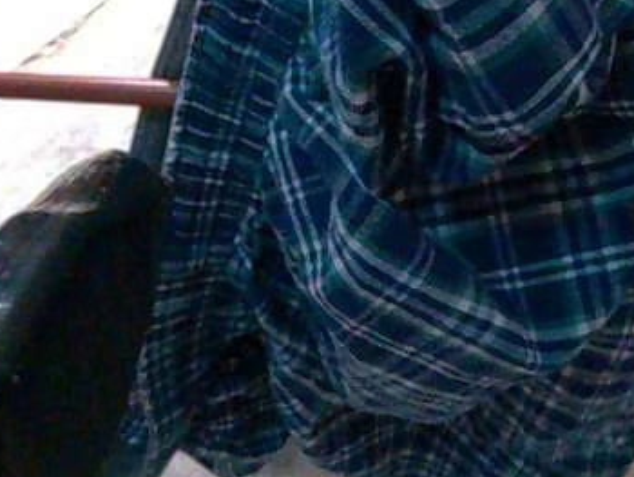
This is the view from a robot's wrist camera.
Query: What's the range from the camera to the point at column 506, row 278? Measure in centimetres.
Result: 12.2 cm
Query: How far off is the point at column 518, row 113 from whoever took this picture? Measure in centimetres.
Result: 10.3 cm
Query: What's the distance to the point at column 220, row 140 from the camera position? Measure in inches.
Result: 6.0 in
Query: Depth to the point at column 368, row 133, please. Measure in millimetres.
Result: 111 mm
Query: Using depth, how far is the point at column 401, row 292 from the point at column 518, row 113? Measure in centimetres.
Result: 3.6 cm
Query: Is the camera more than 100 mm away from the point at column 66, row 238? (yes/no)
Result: no
